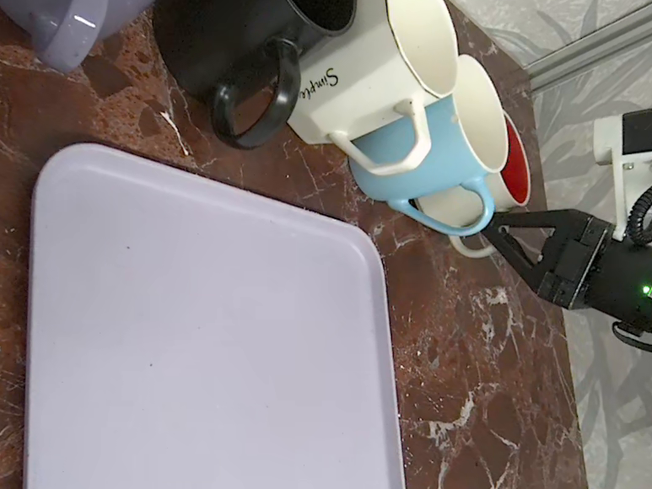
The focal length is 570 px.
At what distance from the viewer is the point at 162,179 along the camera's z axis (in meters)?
0.324

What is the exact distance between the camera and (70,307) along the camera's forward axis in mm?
266

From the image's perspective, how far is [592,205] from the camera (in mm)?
859

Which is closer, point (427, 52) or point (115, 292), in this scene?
point (115, 292)

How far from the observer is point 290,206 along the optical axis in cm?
39.2

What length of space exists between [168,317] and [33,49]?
14.6cm

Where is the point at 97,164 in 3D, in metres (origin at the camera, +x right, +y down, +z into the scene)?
(-0.120, -0.037, 0.296)

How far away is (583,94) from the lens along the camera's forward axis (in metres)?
0.892

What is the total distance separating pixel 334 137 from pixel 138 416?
22.6 centimetres

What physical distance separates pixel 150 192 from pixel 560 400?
22.92 inches

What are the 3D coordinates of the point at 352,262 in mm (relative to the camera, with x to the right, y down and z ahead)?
(20, 16, 447)

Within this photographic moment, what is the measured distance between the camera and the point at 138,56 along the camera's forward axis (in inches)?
13.56

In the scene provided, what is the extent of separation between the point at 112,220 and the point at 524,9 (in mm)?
699

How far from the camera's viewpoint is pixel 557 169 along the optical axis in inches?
35.33

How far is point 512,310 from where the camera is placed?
0.655 m

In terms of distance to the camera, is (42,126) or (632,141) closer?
(42,126)

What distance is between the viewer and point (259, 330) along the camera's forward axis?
357 millimetres

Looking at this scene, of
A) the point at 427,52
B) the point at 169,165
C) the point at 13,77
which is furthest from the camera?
the point at 427,52

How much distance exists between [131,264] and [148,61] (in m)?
0.123

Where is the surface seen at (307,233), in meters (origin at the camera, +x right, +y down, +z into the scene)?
(-0.015, -0.005, 0.414)

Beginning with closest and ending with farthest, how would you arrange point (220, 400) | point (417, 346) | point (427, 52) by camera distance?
point (220, 400), point (427, 52), point (417, 346)

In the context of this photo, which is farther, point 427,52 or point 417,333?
point 417,333

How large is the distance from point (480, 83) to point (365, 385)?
0.235 meters
